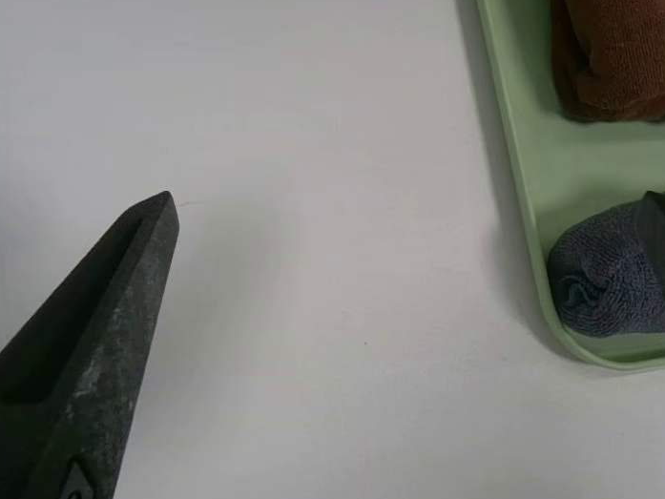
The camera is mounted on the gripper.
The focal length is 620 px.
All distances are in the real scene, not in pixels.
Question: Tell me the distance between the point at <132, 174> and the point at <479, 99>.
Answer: About 6.4 in

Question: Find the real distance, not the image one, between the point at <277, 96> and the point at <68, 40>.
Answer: About 3.7 in

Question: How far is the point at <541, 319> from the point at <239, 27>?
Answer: About 7.5 in

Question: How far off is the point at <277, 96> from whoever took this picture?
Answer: About 10.9 in

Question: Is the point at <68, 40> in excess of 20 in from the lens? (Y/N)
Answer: N

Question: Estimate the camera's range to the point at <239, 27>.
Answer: About 11.1 in

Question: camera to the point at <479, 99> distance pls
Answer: About 11.4 in

